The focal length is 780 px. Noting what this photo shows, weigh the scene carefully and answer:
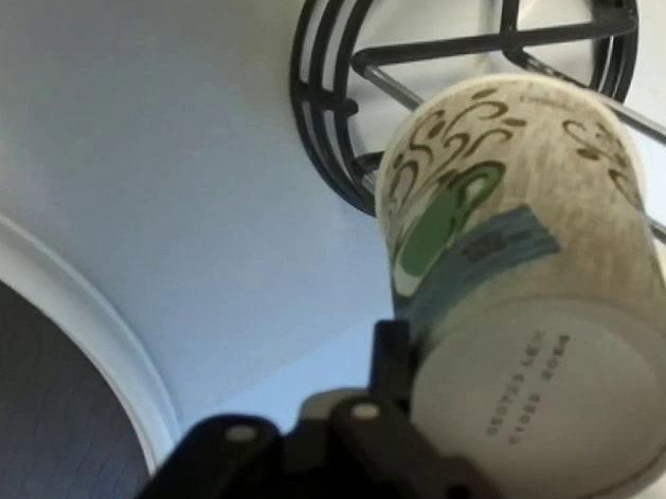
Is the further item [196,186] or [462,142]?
[196,186]

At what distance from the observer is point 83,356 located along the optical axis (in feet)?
1.099

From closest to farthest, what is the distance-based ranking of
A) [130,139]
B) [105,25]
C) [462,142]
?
[462,142], [105,25], [130,139]

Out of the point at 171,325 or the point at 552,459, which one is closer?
the point at 552,459

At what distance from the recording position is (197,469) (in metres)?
0.107

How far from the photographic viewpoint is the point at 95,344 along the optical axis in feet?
1.086

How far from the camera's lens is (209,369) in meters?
0.382

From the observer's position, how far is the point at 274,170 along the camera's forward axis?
345 millimetres

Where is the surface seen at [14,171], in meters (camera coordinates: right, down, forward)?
(-0.119, -0.029, 0.306)

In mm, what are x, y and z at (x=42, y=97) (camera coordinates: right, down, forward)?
(-105, -55, 297)

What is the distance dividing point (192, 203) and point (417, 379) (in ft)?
0.664

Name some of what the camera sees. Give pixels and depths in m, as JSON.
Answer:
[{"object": "paper towel holder", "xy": [513, 40], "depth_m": 0.331}]

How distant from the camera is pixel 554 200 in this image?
0.174 m

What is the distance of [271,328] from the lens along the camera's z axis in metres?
0.385

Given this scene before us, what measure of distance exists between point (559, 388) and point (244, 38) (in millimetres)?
211

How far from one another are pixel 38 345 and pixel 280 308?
10.9cm

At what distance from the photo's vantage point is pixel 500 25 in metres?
0.345

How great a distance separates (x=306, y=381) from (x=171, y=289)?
0.096 metres
